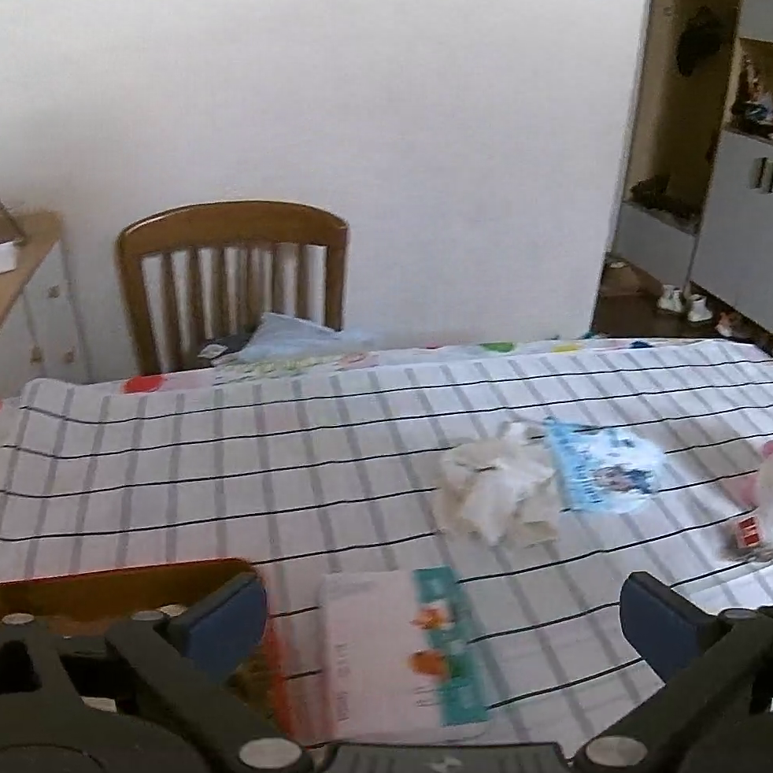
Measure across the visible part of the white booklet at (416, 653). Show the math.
Physical span ≈ 8.5 cm
Opposite edges: (323, 661), (476, 649)
Span in the image = √((476 − 323)² + (661 − 649)²) = 153 px
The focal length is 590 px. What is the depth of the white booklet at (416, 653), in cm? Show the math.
Distance = focal length × physical span / span in the image = 590 × 8.5 / 153 = 32.8 cm
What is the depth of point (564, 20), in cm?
103.1
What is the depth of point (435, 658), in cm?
31.0
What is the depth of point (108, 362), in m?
1.120
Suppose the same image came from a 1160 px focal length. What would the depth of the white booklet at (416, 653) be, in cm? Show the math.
Distance = focal length × physical span / span in the image = 1160 × 8.5 / 153 = 64.4 cm
